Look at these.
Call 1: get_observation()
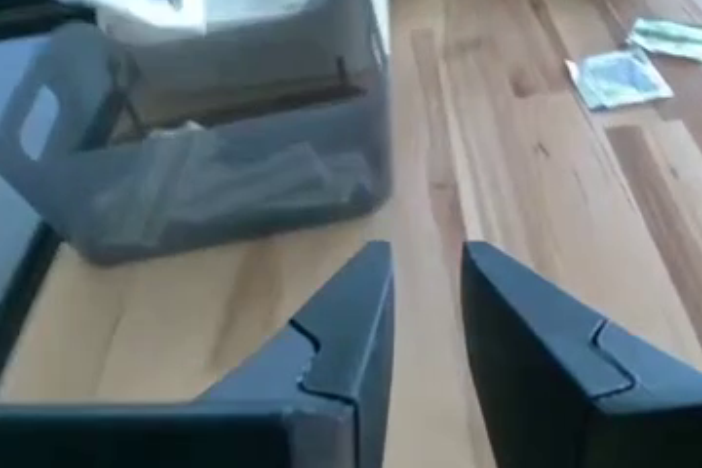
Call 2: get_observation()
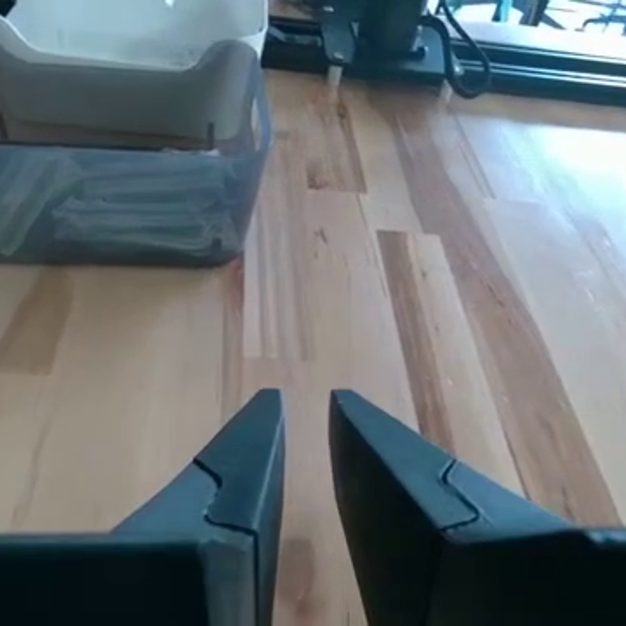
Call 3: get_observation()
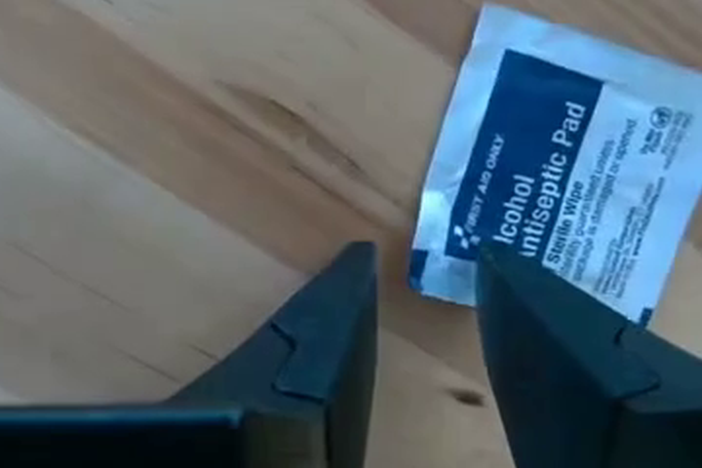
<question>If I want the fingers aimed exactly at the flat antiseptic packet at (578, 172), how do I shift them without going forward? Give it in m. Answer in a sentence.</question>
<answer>For a straight-on approach to the flat antiseptic packet at (578, 172), shift the end effector 0.026 m right and 0.013 m up.</answer>
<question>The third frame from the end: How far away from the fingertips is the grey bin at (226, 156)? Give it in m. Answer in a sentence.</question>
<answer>The gap between the jaw tips and the grey bin at (226, 156) is about 0.207 m.</answer>
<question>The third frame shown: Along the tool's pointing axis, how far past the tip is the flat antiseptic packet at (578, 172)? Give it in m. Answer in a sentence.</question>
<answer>Moving straight along its axis, the tool tip reaches the level of the flat antiseptic packet at (578, 172) after 0.010 m.</answer>
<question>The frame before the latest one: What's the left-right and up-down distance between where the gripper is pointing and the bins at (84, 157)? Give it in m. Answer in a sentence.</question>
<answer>Lining the jaws up with the bins at (84, 157) requires a translation of 0.096 m left and 0.032 m up.</answer>
